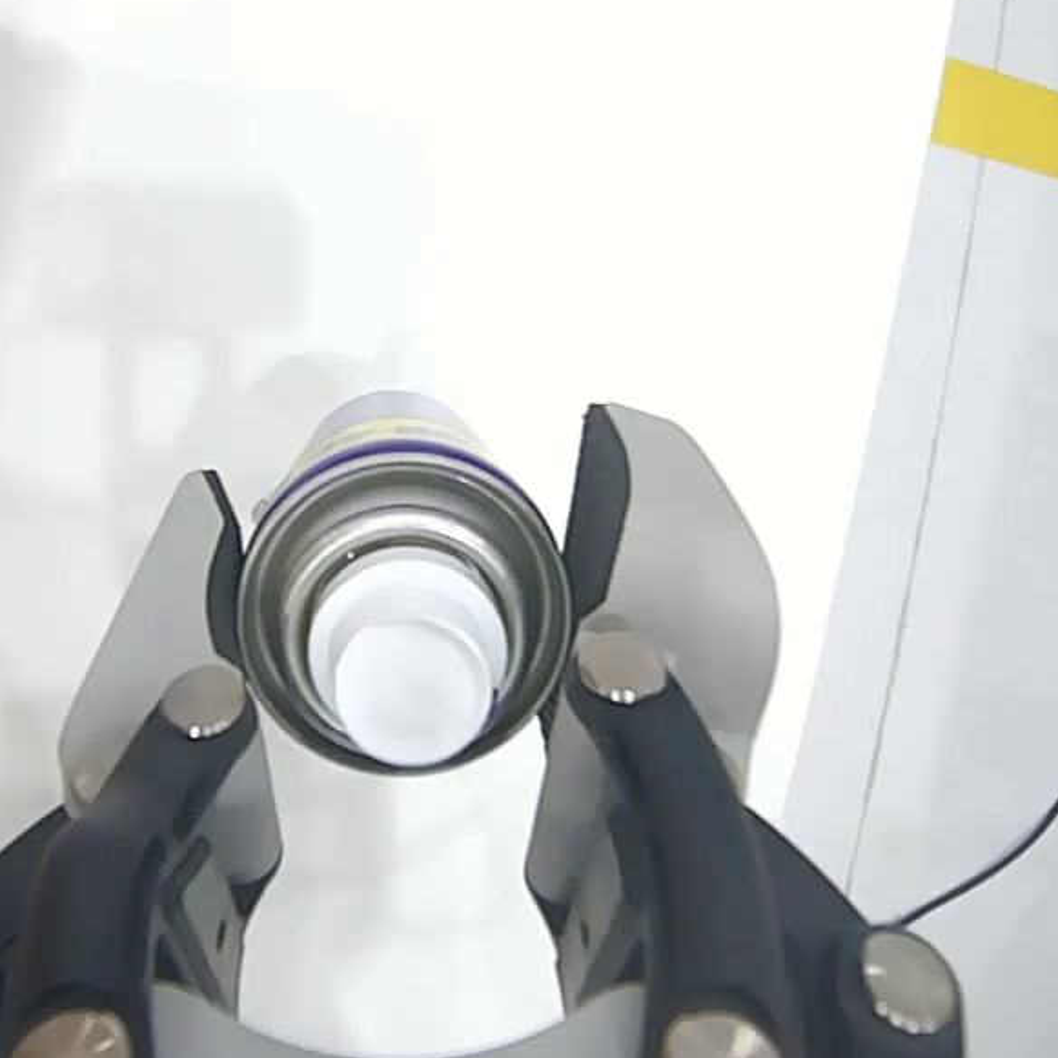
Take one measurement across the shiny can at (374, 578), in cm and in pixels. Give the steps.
Physical size ≈ 3.9 cm
Edge pixels: (281, 485), (523, 727)
Size in pixels = √((523 − 281)² + (727 − 485)²) = 342 px
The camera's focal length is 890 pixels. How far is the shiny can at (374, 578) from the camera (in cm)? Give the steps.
Depth = focal length × physical size ÷ size in pixels = 890 × 3.9 ÷ 342 = 10.1 cm
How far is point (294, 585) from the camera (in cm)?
10.0
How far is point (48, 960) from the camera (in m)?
0.07
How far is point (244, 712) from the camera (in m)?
0.09
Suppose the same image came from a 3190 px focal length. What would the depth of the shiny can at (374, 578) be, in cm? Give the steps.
Depth = focal length × physical size ÷ size in pixels = 3190 × 3.9 ÷ 342 = 36.4 cm
